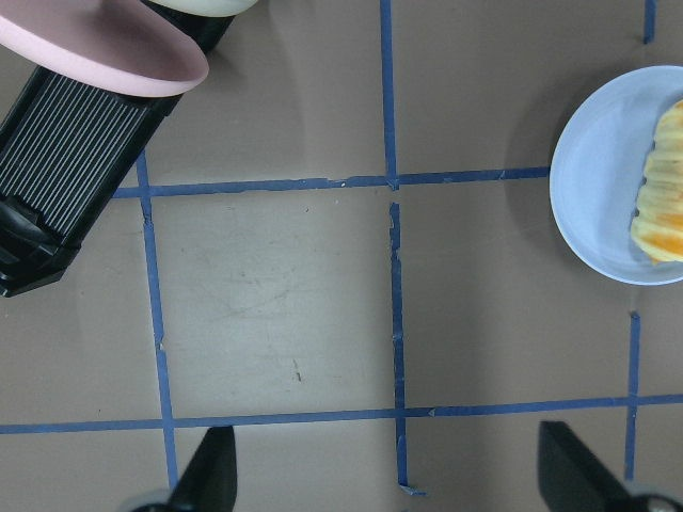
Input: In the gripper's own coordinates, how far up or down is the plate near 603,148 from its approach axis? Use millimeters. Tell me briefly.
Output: The gripper should go 126mm up.
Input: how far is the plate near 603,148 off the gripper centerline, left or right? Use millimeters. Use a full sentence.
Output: The arm's lateral step to align the jaws with the plate near 603,148 is 233mm to the right.
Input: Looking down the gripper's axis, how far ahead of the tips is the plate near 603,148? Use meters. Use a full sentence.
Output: In the pointing direction, the distance still to close between the jaws and the plate near 603,148 is 0.331m.
